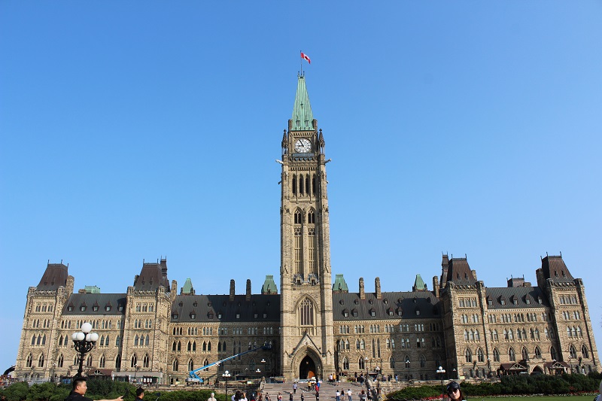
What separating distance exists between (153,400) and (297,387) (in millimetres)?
21718

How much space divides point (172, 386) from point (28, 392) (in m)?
19.4

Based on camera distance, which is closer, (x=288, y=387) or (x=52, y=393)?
(x=52, y=393)

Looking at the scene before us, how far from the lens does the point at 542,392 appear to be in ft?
185

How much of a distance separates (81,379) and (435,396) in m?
50.4

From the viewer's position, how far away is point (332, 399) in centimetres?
5959

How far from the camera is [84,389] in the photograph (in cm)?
893

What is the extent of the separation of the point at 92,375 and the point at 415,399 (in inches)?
1924

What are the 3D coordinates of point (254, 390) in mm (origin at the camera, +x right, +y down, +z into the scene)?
(-5913, 24229, 68125)

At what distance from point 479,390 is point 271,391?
24.5 metres

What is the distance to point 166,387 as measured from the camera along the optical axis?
68.1 m

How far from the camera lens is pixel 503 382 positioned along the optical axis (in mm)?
58562

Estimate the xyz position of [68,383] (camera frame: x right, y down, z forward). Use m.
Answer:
(-28.23, 22.16, 64.62)

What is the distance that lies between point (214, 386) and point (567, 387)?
4399 centimetres

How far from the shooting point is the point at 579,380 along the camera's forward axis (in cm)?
5691

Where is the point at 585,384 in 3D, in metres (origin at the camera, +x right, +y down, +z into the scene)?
(29.85, 19.37, 56.03)

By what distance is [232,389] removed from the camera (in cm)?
7075

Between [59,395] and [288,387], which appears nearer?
[59,395]

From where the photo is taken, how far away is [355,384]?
235 feet

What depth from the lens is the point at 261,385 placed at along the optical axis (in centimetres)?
6775
